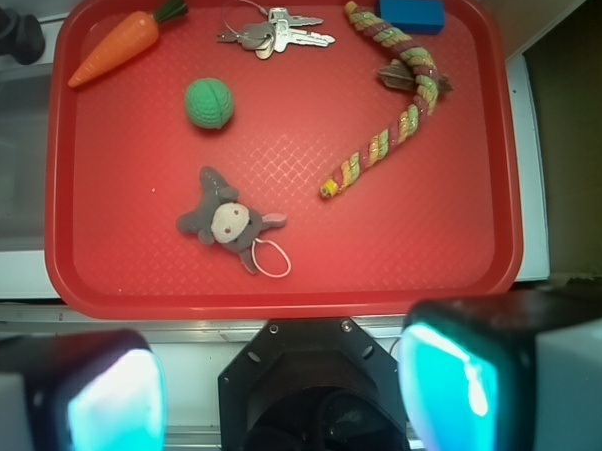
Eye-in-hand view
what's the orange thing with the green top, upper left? It's a toy carrot.
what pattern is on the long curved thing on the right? twisted diagonal stripes
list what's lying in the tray There's a carrot, a bunch of keys, a green ball, a twisted rope, a blue block, a grey plush animal and a small brownish thing under the rope.
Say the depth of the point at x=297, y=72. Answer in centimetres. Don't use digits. Twenty-eight centimetres
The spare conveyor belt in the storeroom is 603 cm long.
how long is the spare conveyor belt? 603 cm
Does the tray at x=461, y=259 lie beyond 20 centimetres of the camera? Yes
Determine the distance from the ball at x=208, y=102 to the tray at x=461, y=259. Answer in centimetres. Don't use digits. Twenty-four centimetres
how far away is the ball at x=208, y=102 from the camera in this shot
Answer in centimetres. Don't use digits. Twenty-five centimetres
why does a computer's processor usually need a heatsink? It carries heat away from the chip so it doesn't overheat.
